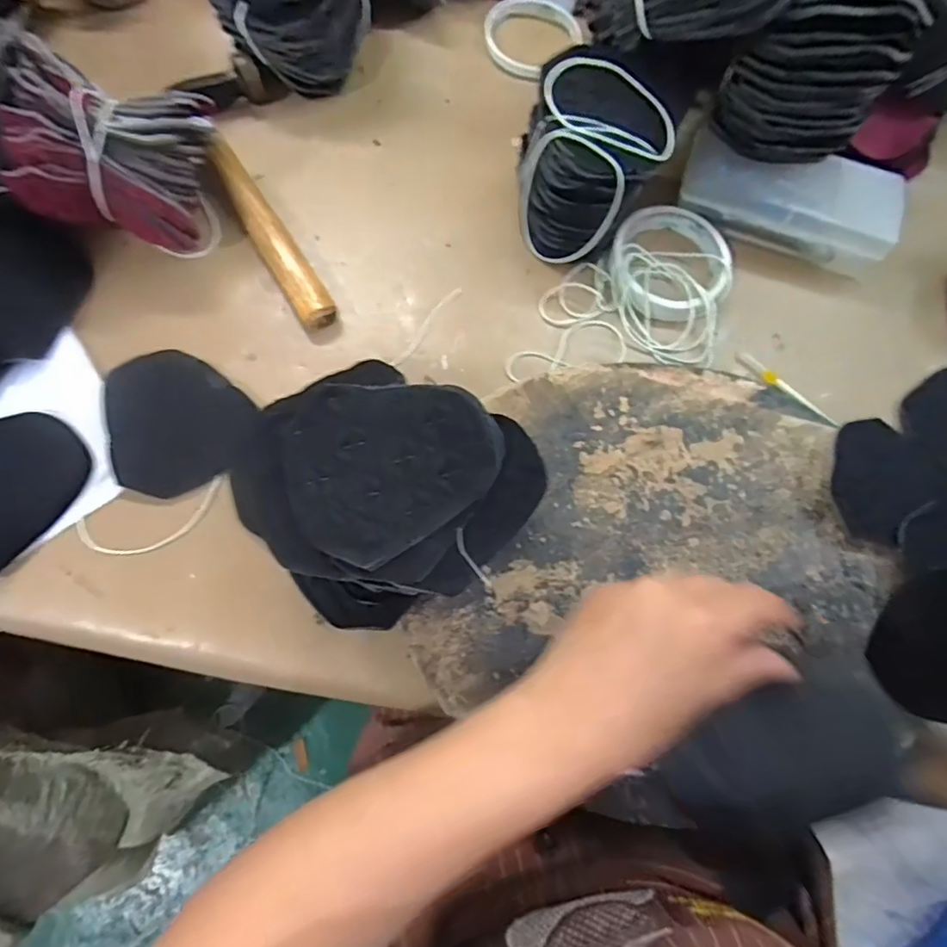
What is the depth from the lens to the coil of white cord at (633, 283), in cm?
41.5
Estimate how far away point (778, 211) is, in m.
0.403
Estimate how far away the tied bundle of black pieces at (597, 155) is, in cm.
39.6
